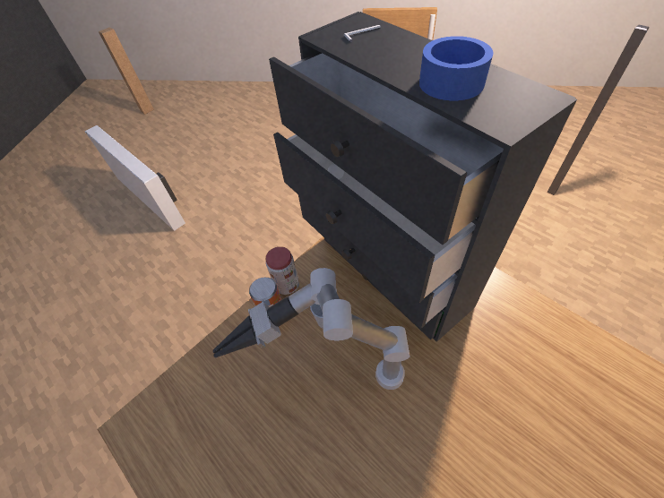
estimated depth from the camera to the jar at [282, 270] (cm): 98.1
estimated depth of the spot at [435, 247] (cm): 75.6
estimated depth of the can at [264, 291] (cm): 96.1
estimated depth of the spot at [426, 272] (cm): 60.5
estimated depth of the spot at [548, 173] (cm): 241.3
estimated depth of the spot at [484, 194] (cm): 56.1
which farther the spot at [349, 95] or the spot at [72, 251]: spot at [72, 251]
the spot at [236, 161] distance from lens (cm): 271.1
